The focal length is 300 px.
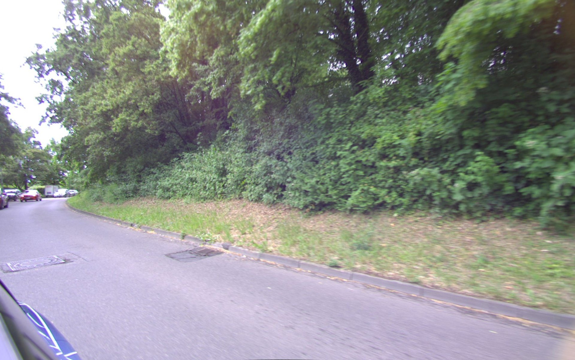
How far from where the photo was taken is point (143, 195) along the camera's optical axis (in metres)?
16.6

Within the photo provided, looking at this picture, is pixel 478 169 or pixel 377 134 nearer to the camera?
pixel 478 169

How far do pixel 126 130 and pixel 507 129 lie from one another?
50.2 ft

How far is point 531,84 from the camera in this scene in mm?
4889

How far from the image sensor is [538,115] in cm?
466

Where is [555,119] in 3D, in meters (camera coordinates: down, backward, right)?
(-0.88, -4.50, 4.11)

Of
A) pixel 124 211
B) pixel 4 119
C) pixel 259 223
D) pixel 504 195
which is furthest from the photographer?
pixel 4 119

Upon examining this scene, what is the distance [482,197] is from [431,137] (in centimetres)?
132

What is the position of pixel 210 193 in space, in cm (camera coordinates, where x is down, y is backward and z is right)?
(53, -1130, -274)

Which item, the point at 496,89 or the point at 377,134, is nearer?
the point at 496,89

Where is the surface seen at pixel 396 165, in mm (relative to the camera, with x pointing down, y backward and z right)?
(-254, -5860, 2221)

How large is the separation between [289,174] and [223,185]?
4.15 meters

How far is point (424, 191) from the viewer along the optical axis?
573cm

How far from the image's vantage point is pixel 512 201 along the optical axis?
500 cm

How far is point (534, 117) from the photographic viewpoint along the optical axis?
4.64m

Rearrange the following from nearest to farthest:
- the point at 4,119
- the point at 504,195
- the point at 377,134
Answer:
the point at 504,195 → the point at 377,134 → the point at 4,119

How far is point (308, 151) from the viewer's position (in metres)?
7.72

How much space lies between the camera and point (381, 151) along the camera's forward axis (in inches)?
248

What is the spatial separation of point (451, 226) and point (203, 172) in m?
10.1

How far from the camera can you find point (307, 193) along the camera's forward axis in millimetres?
7529

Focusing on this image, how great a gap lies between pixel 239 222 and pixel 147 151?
50.8 feet

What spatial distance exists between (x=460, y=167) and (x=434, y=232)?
1269 mm

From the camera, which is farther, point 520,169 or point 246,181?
point 246,181
